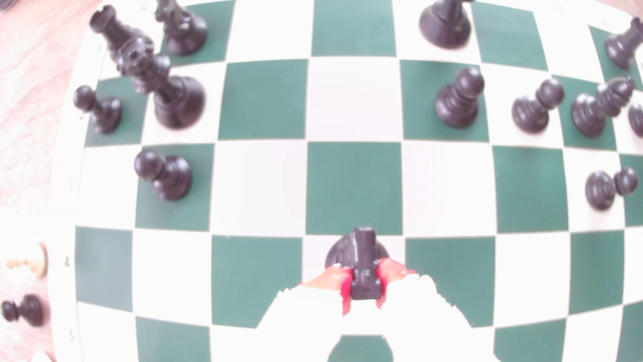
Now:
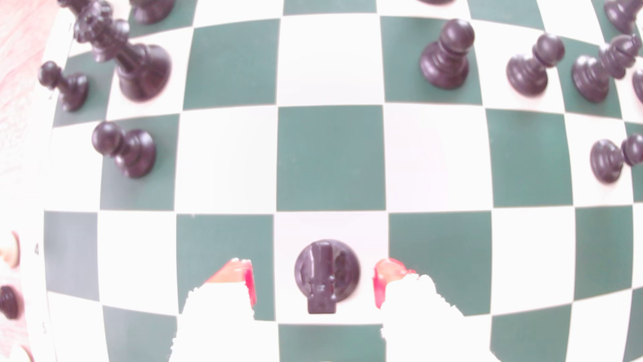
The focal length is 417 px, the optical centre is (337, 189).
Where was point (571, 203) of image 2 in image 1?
[566, 229]
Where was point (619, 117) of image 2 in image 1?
[614, 149]
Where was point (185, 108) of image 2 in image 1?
[220, 138]
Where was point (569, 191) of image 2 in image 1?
[565, 218]
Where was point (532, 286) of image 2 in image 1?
[530, 303]
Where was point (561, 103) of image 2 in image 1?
[561, 138]
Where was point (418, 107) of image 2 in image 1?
[432, 144]
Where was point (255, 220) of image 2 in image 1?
[284, 242]
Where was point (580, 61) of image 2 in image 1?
[579, 99]
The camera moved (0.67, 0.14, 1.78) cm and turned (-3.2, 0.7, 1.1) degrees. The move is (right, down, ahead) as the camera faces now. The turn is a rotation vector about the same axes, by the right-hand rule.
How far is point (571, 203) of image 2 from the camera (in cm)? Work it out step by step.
Match in image 1: (566, 229)
Lens distortion: too large to triangulate
Estimated depth ≈ 13.7 cm
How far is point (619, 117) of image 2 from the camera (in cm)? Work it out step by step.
Match in image 1: (614, 149)
Lens distortion: too large to triangulate
Estimated depth ≈ 14.1 cm
